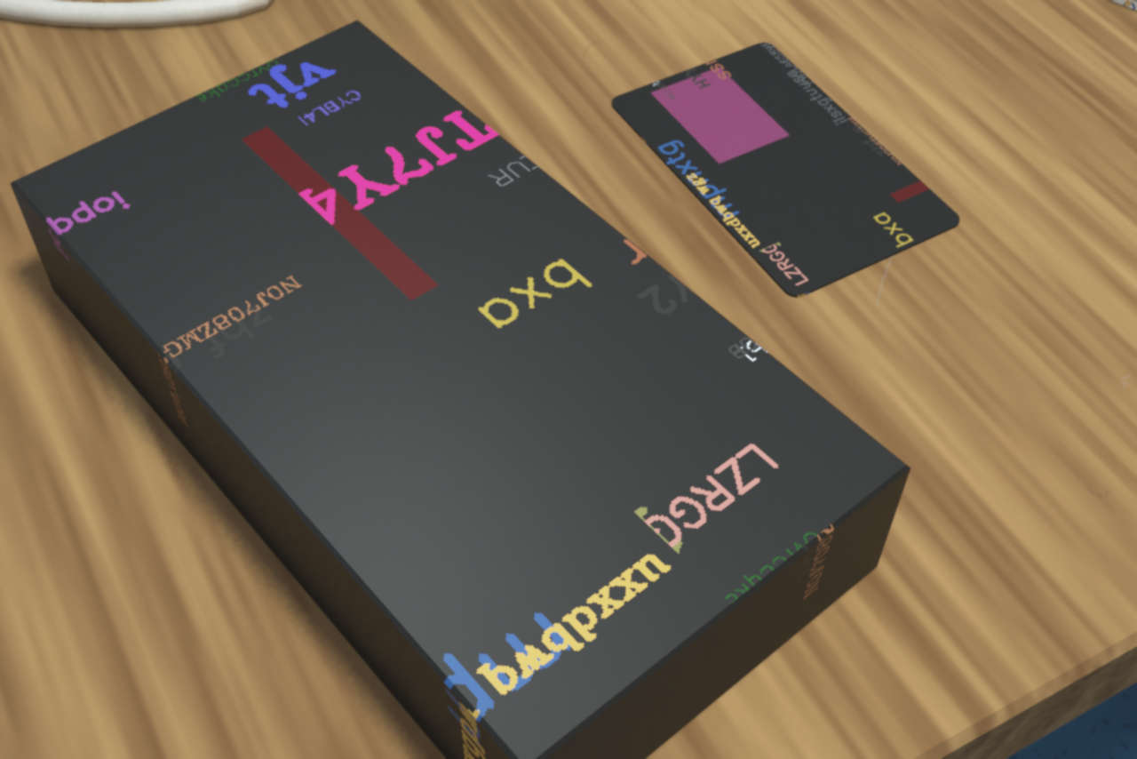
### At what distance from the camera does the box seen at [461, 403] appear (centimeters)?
It's about 26.6 cm away.

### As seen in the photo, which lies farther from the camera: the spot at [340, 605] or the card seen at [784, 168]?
I think the card seen at [784, 168].

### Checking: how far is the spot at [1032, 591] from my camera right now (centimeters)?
Looks like 28.3 cm.

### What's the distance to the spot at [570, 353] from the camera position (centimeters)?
It's about 27.4 cm away.

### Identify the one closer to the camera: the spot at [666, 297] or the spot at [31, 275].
Pretty sure it's the spot at [666, 297].

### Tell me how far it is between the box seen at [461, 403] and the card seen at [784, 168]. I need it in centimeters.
Looks like 13.8 cm.

